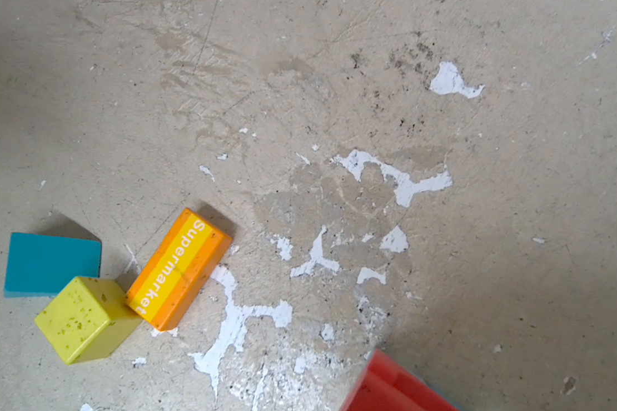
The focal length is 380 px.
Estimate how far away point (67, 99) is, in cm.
24.4
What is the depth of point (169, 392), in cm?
20.5
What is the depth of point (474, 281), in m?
0.20
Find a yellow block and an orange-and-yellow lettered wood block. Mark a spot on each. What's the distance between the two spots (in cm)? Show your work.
Yellow block: pixel (87, 321), depth ≈ 18.6 cm
Orange-and-yellow lettered wood block: pixel (162, 294), depth ≈ 20.1 cm
Gap across the image ≈ 3.2 cm
Depth gap = 20.1 - 18.6 = 1.5 cm
Distance = √(gap across the image² + depth gap²) = √(3.2² + 1.5²) = 3.5 cm
